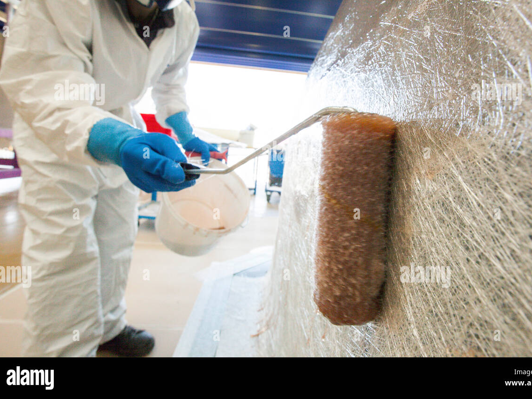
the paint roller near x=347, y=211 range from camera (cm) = 42.2
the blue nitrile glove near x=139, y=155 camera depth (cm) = 60.7
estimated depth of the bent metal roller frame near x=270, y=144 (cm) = 57.1
